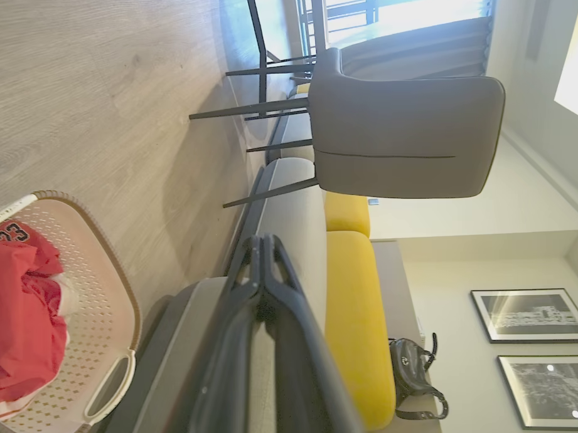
- What is the depth separation between pixel column 465, row 158 and pixel column 501, row 188, the farther of the two (mm)?
= 2099
- At what distance from the camera does the grey chair at column 403, row 139 appear (mm)?
= 949
- How far from the camera would you say pixel column 491, row 131 is (mm)?
= 859
- how far is pixel column 491, row 131 from the grey chair at column 403, row 139 in real life
(Unit: mm)
= 229
- Assess if pixel column 440, row 345 is at a larger distance from the camera than pixel column 232, row 71.
= yes
- How much farther than pixel column 54, row 302 is pixel column 195, row 178 from the camera (mm)?
= 606
